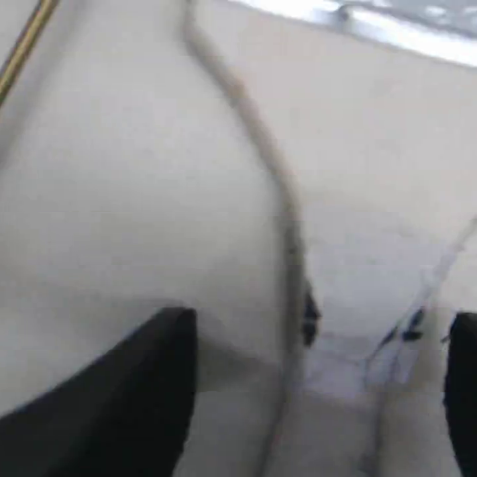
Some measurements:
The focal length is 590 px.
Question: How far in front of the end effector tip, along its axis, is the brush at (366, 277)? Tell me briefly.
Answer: About 1.1 cm, forward only.

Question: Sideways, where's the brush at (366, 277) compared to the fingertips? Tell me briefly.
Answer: 0.9 cm to the right, more or less.

